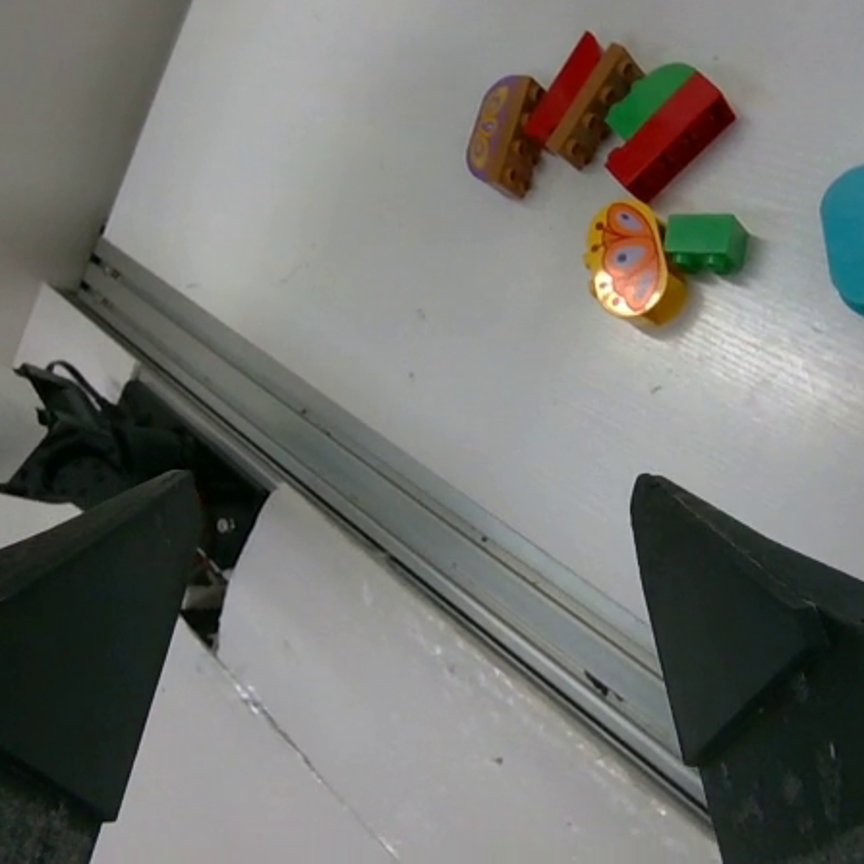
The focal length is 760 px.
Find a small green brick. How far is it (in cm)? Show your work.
Pixel: (706, 240)
Endpoints: (665, 245), (747, 245)
Size in pixels = 747 - 665 = 82 px
True size ≈ 4.1 cm
Depth = focal length × true size / size in pixels = 760 × 4.1 / 82 = 38.0 cm
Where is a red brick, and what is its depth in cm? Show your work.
Pixel: (567, 82)
Endpoints: (532, 138), (596, 39)
Size in pixels = √((596 - 532)² + (138 - 39)²) = 118 px
True size ≈ 6.2 cm
Depth = focal length × true size / size in pixels = 760 × 6.2 / 118 = 39.9 cm
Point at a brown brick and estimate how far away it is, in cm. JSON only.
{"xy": [604, 95], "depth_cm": 40.7}
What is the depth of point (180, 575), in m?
0.141
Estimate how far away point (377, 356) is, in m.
0.512
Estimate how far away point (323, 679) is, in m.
0.500
